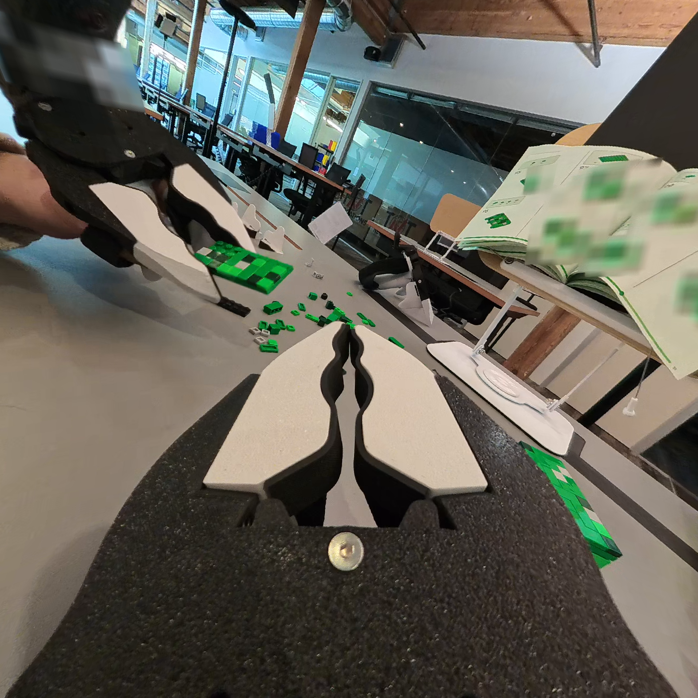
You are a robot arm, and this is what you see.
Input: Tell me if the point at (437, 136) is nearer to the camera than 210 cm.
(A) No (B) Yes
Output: A
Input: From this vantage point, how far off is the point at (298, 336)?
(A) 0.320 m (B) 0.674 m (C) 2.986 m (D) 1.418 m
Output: A
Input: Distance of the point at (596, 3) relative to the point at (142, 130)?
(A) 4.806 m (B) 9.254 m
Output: A
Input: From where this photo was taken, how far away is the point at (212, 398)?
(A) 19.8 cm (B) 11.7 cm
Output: A
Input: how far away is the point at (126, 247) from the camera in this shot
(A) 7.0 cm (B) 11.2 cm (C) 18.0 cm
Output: C
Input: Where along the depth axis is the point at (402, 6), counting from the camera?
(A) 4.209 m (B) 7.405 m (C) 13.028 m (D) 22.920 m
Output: A
